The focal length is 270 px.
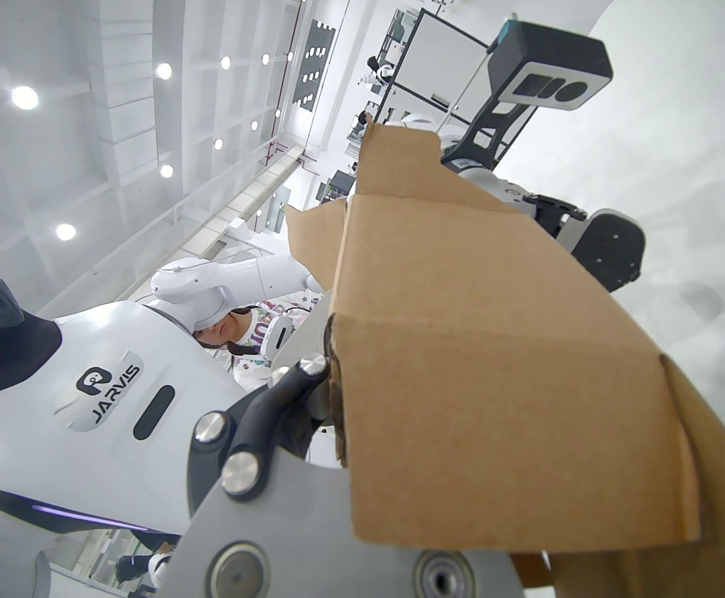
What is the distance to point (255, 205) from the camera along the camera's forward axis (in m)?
6.00

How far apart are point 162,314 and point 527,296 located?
523mm

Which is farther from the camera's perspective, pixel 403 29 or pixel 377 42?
pixel 377 42

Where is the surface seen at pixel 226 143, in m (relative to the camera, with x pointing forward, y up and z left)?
(5.558, 2.947, 2.670)

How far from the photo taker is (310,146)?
6.39 meters

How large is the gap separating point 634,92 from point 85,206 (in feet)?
18.38

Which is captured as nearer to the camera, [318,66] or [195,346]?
[195,346]

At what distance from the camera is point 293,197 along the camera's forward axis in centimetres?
625.5

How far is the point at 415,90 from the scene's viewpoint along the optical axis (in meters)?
1.37

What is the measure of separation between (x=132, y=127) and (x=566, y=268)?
582.0 cm

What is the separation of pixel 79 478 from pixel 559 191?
2.179ft

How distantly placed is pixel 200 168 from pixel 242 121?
4.626 feet

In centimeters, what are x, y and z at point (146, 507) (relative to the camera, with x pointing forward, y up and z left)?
(30.1, -27.2, 25.2)

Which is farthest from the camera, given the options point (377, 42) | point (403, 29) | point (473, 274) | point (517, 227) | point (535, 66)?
point (377, 42)

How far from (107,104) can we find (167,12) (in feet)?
5.31

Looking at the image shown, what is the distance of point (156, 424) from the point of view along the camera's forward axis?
324 millimetres

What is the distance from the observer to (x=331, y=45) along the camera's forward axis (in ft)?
17.96

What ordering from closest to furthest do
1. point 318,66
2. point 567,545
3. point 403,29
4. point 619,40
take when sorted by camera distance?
point 567,545 → point 619,40 → point 403,29 → point 318,66

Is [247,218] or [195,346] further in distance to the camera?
[247,218]

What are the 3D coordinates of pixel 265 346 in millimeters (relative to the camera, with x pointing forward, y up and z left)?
(887, -203, 292)

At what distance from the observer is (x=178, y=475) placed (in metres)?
0.33

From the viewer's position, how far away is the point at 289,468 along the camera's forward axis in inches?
2.29

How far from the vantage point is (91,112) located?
3522 mm
